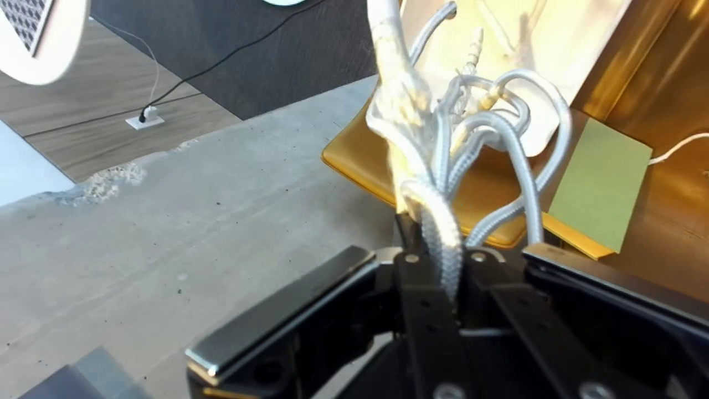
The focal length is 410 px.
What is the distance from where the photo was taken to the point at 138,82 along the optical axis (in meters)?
2.062

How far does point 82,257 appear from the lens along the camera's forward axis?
0.583m

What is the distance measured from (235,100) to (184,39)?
428 millimetres

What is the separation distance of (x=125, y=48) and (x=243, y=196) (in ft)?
6.645

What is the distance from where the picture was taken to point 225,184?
801 mm

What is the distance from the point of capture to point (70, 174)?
4.793ft

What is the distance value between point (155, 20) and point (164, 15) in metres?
0.081

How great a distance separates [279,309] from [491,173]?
2.274ft

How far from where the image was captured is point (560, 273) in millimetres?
122

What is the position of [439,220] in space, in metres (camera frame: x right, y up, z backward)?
(0.031, -0.007, -0.147)

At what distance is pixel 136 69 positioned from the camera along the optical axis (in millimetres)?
2160

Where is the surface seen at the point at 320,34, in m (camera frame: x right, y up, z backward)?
(-0.140, 0.704, -1.727)

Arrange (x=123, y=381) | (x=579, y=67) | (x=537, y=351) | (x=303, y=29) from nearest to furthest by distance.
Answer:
1. (x=537, y=351)
2. (x=123, y=381)
3. (x=579, y=67)
4. (x=303, y=29)

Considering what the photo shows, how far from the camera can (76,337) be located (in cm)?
50.1

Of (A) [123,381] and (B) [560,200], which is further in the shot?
(B) [560,200]

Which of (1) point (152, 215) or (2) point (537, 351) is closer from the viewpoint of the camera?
(2) point (537, 351)

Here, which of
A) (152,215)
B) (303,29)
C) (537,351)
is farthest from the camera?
(303,29)

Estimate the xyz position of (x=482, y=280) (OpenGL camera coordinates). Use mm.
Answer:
(38, -24, -120)

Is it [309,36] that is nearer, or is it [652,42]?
[652,42]

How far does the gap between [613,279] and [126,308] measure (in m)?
0.589

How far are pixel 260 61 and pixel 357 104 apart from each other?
2.965 feet

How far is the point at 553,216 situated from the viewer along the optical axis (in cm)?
60.4

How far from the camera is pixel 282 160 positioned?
0.916m
